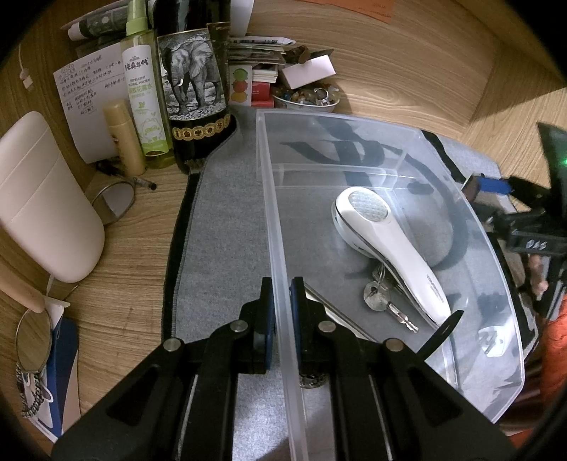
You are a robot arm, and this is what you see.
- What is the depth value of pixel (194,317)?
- Estimated at 135 mm.
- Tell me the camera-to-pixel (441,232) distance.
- 158 mm from the camera.
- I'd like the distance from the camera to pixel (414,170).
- Depth: 186 mm.
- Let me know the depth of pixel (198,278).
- 152 mm from the camera.
